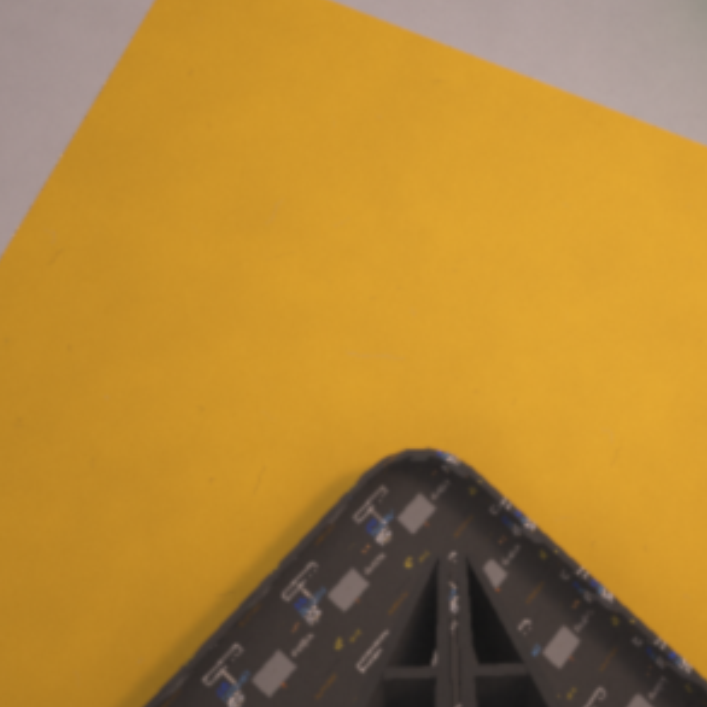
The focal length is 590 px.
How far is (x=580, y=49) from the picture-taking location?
1.523 metres

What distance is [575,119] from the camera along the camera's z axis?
38.7cm

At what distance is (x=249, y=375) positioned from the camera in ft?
1.125

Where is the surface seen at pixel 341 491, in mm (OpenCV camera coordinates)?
(-4, 76, 321)

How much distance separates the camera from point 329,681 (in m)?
0.290

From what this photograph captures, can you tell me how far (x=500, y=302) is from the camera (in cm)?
35.0

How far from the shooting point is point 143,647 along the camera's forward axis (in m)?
0.303

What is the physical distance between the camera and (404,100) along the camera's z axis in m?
0.395

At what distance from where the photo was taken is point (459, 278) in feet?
1.167

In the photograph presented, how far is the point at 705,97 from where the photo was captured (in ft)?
4.824

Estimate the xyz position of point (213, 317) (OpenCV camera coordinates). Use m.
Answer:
(-0.074, -0.018, 0.354)
